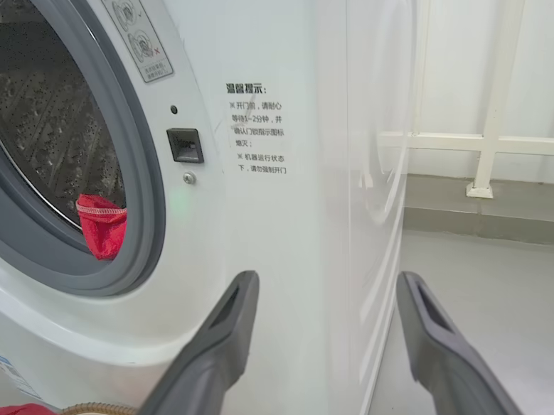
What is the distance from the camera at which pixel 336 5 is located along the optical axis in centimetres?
16.6

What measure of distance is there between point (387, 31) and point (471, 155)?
812 millimetres

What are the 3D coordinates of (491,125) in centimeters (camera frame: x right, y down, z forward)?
(54.2, -21.0, 83.2)

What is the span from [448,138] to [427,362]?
3.128 ft

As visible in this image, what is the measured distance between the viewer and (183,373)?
6.9 centimetres

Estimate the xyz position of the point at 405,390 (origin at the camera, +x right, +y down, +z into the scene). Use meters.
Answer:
(0.208, 0.299, 0.531)

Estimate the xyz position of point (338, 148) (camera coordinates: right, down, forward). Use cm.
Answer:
(3.6, -3.4, 19.9)

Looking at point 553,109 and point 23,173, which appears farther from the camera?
point 553,109

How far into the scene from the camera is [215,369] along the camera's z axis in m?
0.072

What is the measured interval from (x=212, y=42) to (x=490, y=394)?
174 millimetres

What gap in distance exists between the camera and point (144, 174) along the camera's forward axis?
25.5 cm

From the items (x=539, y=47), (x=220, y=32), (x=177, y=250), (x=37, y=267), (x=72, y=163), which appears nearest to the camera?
(x=220, y=32)

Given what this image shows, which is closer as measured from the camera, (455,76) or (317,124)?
(317,124)

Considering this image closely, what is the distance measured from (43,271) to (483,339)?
0.702 meters

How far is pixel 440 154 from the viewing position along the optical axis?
0.980m

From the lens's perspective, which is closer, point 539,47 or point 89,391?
point 89,391

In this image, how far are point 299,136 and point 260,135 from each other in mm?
21

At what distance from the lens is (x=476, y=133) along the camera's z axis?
0.902 m

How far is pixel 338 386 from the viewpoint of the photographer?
0.898ft

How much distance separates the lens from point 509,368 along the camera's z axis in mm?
538

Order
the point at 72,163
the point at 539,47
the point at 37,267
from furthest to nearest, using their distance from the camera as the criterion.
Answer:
1. the point at 539,47
2. the point at 72,163
3. the point at 37,267

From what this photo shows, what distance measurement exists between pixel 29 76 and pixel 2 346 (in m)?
0.381

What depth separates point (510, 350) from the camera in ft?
1.869
